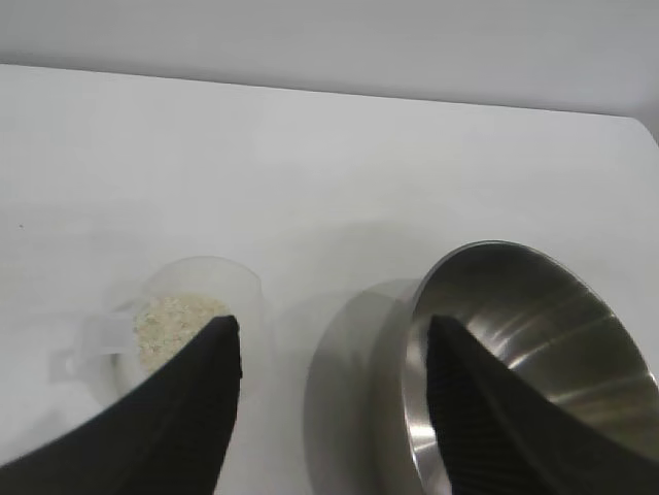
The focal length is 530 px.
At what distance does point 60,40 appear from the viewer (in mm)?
367

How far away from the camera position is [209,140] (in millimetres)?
403

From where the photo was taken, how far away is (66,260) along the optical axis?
0.31 metres

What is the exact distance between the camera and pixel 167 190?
36.4cm

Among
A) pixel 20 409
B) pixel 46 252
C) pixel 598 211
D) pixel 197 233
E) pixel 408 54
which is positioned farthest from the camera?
pixel 598 211

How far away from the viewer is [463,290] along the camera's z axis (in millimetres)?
383

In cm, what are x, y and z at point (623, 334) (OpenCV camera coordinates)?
(19.8, 7.0, 37.0)

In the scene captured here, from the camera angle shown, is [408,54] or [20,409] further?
[408,54]

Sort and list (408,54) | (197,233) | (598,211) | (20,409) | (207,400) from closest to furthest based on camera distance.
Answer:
(207,400), (20,409), (197,233), (408,54), (598,211)

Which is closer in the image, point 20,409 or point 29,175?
point 20,409

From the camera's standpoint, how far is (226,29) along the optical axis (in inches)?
15.80

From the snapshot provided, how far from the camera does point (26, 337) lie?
0.917 feet

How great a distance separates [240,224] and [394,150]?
7.48 inches

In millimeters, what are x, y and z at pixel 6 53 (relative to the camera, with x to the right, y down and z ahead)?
(-223, -121, 361)

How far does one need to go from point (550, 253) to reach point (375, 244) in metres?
0.20

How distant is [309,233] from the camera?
0.41 metres

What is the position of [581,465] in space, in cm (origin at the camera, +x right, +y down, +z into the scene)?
(3.1, 2.9, 6.8)

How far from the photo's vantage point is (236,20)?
39.6 cm

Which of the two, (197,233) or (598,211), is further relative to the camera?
(598,211)

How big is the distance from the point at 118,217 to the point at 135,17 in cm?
14.1

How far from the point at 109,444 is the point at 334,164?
396mm

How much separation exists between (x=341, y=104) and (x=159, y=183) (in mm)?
206
